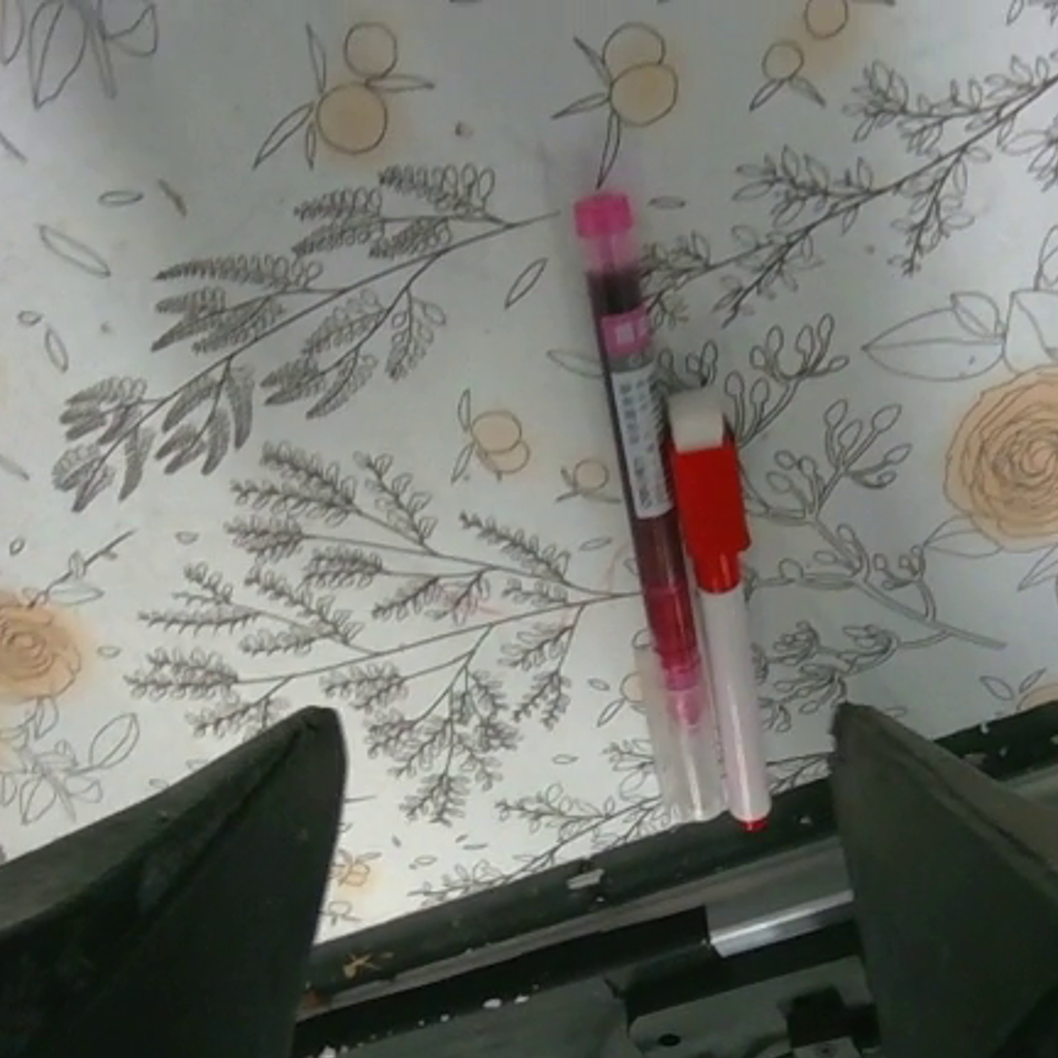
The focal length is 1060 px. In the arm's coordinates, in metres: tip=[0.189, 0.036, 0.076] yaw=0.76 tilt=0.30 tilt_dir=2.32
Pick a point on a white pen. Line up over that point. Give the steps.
White pen: pixel (706, 454)
Going straight down, the gripper lands at: (587, 488)
Error right in the picture ~ 0.022 m
Error up in the picture ~ 0.013 m
Picture right, in the arm's axes = (cos(yaw), sin(yaw)) = (cos(0.76), sin(0.76)) = (0.725, 0.689)
Picture up, in the arm's axes = (-sin(yaw), cos(yaw)) = (-0.689, 0.725)
Move = error right * picture right + error up * picture up = 0.022 * (0.725, 0.689) + 0.013 * (-0.689, 0.725) = (0.007, 0.025) m
New position = tip + move = (0.189, 0.036) + (0.007, 0.025) = (0.196, 0.061) m
Length of the move = sqrt(0.007**2 + 0.025**2) = 0.026 m
Lined up before moving (within 0.02 m)? 0.026 >= 0.02, so no
